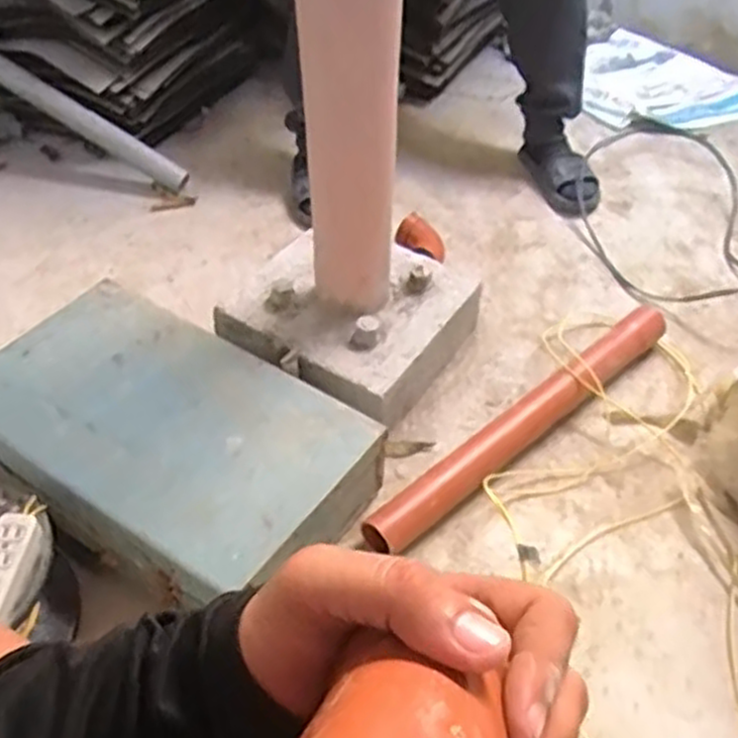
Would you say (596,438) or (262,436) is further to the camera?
(596,438)

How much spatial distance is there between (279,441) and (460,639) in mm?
740

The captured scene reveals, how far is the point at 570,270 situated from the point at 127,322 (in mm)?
770

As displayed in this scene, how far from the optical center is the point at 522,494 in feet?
3.47

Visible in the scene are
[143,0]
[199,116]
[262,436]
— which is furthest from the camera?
[199,116]

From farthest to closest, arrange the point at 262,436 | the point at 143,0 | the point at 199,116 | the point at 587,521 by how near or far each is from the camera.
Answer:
1. the point at 199,116
2. the point at 143,0
3. the point at 587,521
4. the point at 262,436

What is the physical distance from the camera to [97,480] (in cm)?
90.0

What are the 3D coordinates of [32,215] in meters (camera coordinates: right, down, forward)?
(-0.621, -0.283, 1.430)

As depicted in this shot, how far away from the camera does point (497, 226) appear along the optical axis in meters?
1.48

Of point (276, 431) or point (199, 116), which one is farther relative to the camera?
point (199, 116)

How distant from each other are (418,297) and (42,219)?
0.74 m

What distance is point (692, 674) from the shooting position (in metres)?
0.89

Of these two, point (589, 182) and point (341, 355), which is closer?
point (341, 355)

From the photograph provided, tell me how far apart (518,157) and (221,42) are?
67.8cm

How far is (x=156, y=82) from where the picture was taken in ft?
5.02

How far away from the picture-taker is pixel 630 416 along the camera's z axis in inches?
45.34

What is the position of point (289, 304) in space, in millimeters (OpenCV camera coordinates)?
(-116, -94, 1145)

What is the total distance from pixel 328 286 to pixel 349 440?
277 millimetres

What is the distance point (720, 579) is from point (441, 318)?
0.50 m

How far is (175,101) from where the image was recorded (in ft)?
5.34

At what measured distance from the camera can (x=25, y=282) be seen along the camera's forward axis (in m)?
1.33

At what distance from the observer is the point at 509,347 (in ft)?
4.13

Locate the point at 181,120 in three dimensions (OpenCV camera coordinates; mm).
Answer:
(-402, -533, 1678)
